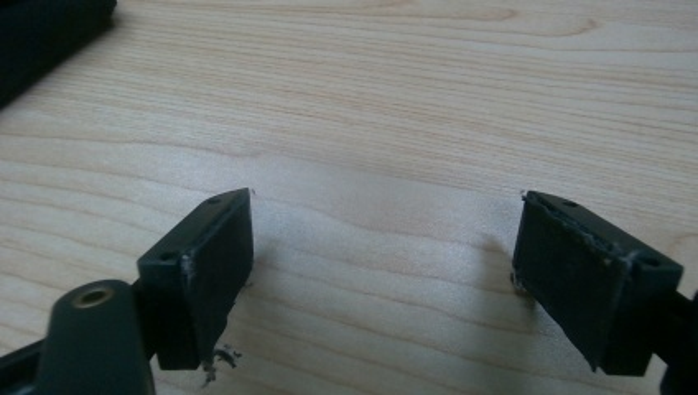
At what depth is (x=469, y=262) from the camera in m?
0.103

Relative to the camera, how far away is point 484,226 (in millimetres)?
109

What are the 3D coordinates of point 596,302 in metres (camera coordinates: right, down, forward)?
(0.045, 0.019, 0.065)

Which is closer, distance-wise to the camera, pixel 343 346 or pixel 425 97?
pixel 343 346

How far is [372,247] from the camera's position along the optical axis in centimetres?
10.5

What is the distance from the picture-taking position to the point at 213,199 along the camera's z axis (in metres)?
0.084

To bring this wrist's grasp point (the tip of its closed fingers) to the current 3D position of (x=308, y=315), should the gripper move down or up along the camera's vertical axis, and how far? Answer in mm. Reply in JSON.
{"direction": "down", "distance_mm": 25}

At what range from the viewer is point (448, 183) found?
0.380ft

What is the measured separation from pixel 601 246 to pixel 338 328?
63mm

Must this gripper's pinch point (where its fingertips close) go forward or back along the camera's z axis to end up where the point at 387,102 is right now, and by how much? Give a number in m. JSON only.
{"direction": "forward", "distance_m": 0.020}

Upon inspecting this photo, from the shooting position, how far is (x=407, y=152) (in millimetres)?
122

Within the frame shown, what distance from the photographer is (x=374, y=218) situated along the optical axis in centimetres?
11.0

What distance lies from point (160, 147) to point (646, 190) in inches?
6.36

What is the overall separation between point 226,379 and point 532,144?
0.390ft

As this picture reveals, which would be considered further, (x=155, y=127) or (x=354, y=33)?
(x=354, y=33)

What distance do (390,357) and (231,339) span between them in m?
0.042

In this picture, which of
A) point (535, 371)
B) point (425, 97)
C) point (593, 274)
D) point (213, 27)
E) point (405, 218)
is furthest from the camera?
point (213, 27)

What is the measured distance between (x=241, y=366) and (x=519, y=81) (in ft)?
0.447

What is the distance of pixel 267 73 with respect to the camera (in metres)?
0.140

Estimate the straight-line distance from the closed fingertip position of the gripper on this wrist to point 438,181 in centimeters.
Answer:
2.4

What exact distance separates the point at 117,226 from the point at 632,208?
16.0cm

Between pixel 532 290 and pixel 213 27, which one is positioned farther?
pixel 213 27

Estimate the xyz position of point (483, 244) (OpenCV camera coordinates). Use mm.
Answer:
(40, 14, 106)

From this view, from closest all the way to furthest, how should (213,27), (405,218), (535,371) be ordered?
(535,371), (405,218), (213,27)

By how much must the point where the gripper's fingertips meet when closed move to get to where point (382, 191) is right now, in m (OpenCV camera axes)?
(0.002, -0.008, 0.002)

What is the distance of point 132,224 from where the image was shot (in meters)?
0.109

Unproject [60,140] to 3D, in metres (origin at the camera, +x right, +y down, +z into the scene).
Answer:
(-0.101, -0.020, 0.124)
